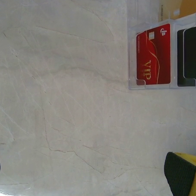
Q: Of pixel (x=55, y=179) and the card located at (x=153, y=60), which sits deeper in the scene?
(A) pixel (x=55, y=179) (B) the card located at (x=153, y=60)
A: (B) the card located at (x=153, y=60)
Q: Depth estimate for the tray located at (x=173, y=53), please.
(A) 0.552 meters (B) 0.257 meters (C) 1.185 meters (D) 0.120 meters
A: (B) 0.257 meters
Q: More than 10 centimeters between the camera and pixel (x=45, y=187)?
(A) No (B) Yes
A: (B) Yes
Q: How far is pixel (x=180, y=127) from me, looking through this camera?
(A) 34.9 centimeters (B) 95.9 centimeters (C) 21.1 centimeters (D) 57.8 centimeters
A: (A) 34.9 centimeters
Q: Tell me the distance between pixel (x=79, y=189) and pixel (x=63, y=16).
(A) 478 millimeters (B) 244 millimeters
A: (B) 244 millimeters
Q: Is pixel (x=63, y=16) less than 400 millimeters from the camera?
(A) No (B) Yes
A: (B) Yes
